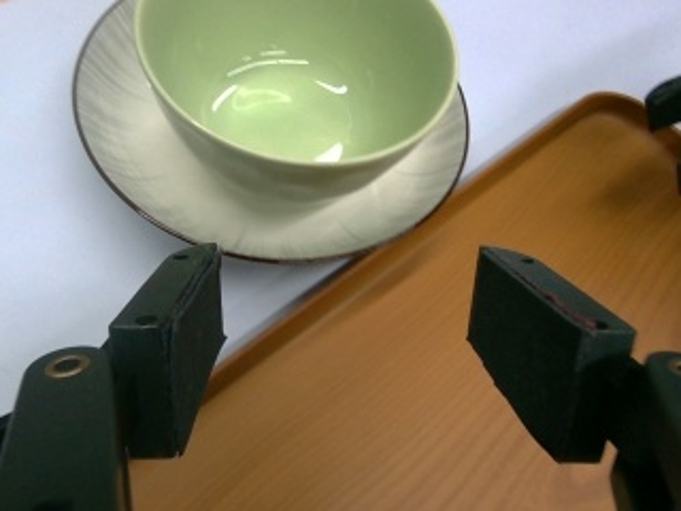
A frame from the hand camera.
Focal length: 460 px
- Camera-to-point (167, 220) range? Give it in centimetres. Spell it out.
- eighteen centimetres
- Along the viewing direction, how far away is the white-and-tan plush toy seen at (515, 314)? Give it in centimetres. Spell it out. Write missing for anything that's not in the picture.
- missing
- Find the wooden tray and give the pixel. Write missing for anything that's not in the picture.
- (362, 416)
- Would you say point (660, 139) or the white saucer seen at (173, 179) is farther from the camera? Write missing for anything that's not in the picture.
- point (660, 139)
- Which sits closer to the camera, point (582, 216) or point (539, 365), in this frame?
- point (539, 365)
